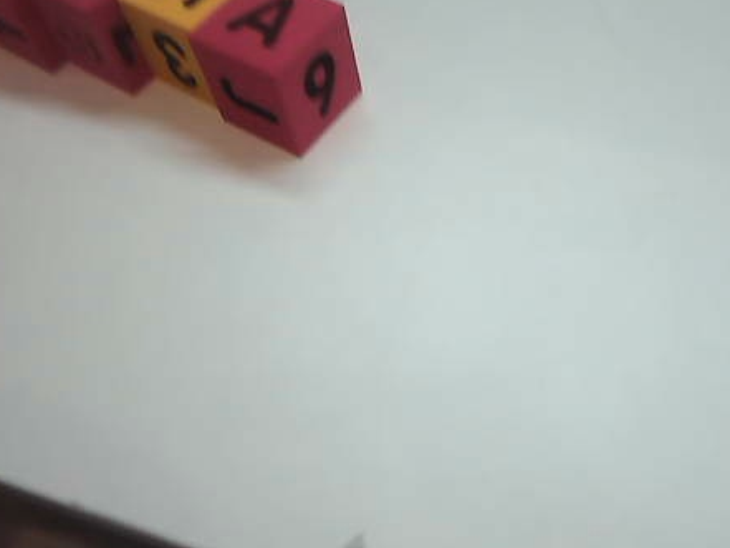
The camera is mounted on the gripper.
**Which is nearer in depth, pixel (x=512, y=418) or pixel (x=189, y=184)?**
Of pixel (x=512, y=418) and pixel (x=189, y=184), the shallower in depth is pixel (x=512, y=418).

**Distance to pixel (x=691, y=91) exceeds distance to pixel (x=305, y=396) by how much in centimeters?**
Subtracting the depth of pixel (x=305, y=396) from that of pixel (x=691, y=91) gives 5.9 centimetres.

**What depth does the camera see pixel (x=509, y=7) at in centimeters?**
The z-distance from the camera to pixel (x=509, y=7) is 40.3 centimetres.

